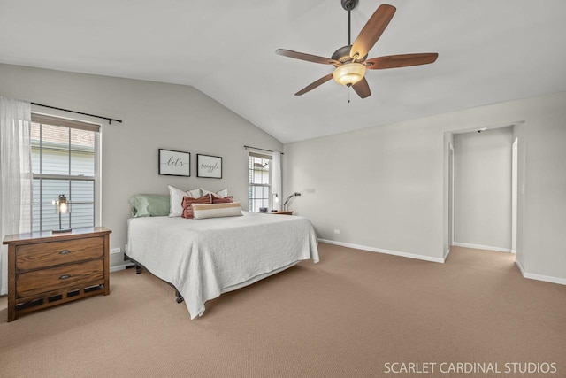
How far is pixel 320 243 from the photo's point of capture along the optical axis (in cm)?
517

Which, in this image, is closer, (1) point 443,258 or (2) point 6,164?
(2) point 6,164

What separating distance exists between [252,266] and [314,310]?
2.62 ft

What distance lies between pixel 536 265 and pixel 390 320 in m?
2.58

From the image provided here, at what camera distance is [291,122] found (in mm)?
4820

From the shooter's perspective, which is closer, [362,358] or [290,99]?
[362,358]

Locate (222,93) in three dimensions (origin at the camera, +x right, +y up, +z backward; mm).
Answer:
(-1100, 1735, -4172)

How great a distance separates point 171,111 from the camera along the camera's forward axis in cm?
387

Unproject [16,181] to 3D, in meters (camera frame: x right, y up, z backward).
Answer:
(-2.84, 0.08, -2.45)

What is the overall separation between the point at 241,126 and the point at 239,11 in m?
2.79

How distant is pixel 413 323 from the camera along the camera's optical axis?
6.48 feet

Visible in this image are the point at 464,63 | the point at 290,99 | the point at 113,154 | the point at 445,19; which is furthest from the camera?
the point at 290,99

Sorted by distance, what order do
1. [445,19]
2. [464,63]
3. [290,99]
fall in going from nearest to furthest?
[445,19] → [464,63] → [290,99]

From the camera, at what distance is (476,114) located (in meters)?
3.43

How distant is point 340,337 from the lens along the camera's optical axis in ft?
5.86

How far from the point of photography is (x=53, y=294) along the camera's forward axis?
2197 mm

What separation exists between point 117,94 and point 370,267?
14.8ft

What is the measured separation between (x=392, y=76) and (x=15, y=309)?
15.5 feet

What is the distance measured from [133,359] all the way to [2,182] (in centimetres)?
239

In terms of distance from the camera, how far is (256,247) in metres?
2.63

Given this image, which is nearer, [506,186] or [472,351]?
[472,351]

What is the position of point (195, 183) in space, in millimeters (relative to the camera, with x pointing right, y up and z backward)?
(-1594, 97, -4203)

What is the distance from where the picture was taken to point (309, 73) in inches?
128
